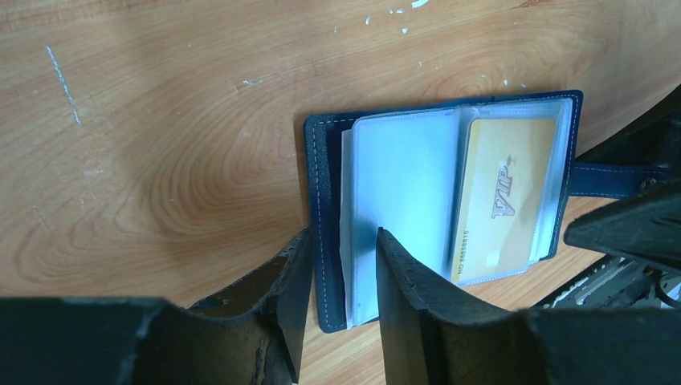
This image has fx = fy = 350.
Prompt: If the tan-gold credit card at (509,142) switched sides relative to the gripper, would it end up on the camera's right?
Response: no

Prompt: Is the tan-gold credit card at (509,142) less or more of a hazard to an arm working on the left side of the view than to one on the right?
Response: less

